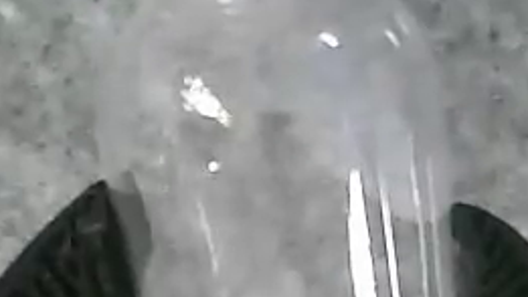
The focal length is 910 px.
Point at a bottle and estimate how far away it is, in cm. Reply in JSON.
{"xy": [276, 150], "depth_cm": 12.7}
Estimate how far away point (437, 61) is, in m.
0.128
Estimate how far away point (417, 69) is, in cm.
12.6
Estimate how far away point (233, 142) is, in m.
0.127
